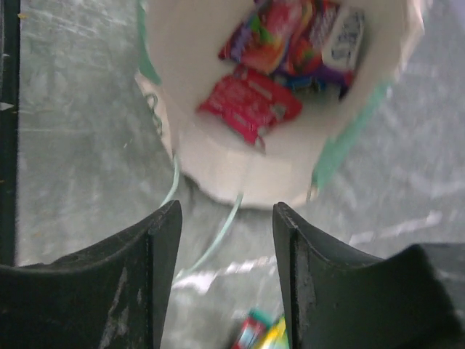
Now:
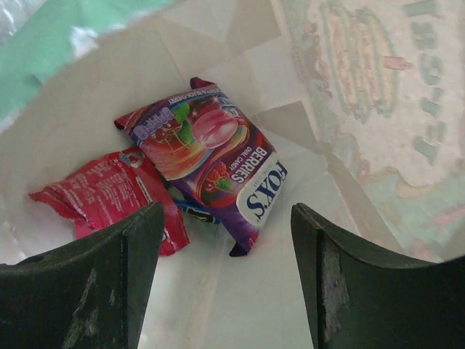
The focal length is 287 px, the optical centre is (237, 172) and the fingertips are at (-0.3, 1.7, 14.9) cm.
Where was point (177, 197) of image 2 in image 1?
[282, 81]
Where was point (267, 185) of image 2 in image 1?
[346, 35]
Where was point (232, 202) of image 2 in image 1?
[320, 63]
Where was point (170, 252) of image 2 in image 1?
[292, 115]
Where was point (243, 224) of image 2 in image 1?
[334, 74]
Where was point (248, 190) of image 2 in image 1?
[330, 47]
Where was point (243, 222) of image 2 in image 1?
[334, 72]
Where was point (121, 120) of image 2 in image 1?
[221, 52]
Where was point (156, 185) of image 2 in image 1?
[263, 80]
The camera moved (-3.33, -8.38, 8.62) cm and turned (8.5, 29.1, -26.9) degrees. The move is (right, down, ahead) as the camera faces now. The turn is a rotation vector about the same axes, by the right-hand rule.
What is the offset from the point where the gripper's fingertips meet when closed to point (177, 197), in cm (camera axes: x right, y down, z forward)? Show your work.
Match in image 1: (282, 81)
Lens distortion: small
Without the rotation = (282, 81) rotated by (-8.5, -29.1, 26.9) degrees = (165, 120)
Shift in y = 120 - 197 = -77 px
Pixels from centre = 120 - 172 = -52 px
Depth = (focal length * move down - pixels from centre * move ahead) / shift = (287 * (-8.38) - (-52) * 8.62) / (-77) = (-2405.06 - (-448.24)) / (-77) = -1956.82 / (-77) = 25.4 cm
Right of the camera = (x - centre x) * depth / focal length = (177 - 237) * 25.4 / 287 = -5.3 cm
Down from the camera = (y - centre y) * depth / focal length = (197 - 172) * 25.4 / 287 = 2.2 cm
Offset = (right, down, depth) - fingertips = (-5.3, 2.2, 25.4) - (-0.3, 1.7, 14.9) = (-5.0, 0.5, 10.5) cm
Is that point where the fingertips would close? no
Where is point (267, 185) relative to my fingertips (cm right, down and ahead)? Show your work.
Match in image 1: (346, 35)
Lens distortion: small
Without the rotation = (346, 35) rotated by (-8.5, -29.1, 26.9) degrees = (232, 116)
Shift in y = 116 - 185 = -69 px
Pixels from centre = 116 - 172 = -56 px
Depth = (focal length * move down - pixels from centre * move ahead) / shift = (287 * (-8.38) - (-56) * 8.62) / (-69) = (-2405.06 - (-482.72)) / (-69) = -1922.34 / (-69) = 27.9 cm
Right of the camera = (x - centre x) * depth / focal length = (267 - 237) * 27.9 / 287 = 2.9 cm
Down from the camera = (y - centre y) * depth / focal length = (185 - 172) * 27.9 / 287 = 1.3 cm
Offset = (right, down, depth) - fingertips = (2.9, 1.3, 27.9) - (-0.3, 1.7, 14.9) = (3.2, -0.4, 13.0) cm
Is that point where the fingertips would close? no
